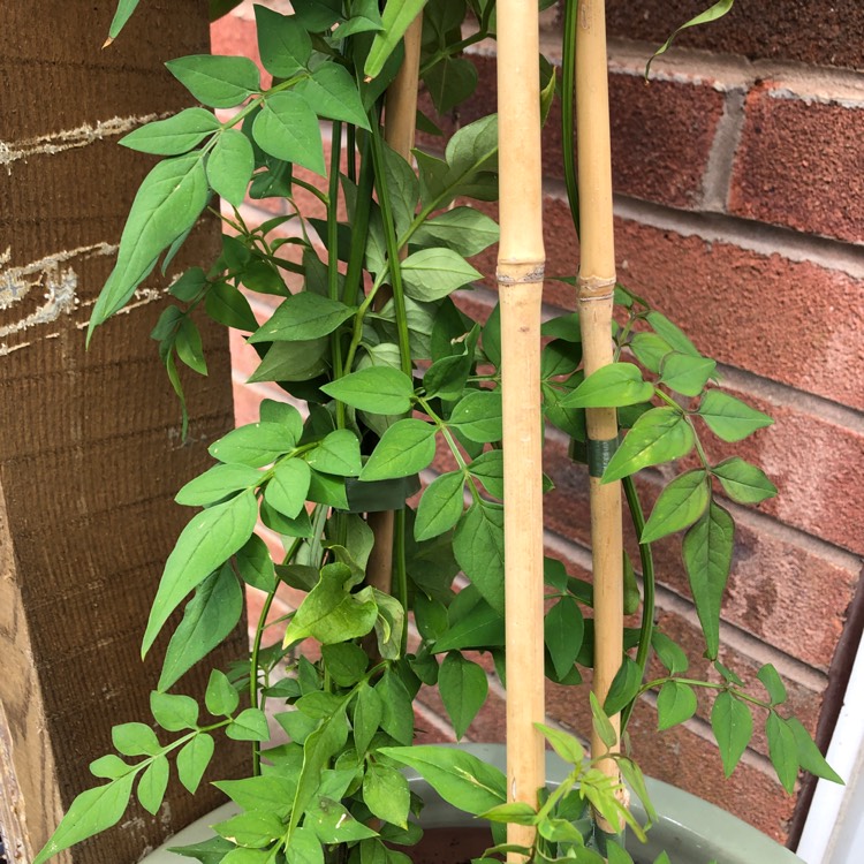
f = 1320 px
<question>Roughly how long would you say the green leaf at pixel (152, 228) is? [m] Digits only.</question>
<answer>0.07</answer>
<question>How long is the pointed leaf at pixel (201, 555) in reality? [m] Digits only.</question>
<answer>0.07</answer>
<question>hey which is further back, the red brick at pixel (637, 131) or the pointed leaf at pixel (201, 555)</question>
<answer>red brick</answer>
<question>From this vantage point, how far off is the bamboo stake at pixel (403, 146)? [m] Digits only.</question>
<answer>0.54</answer>
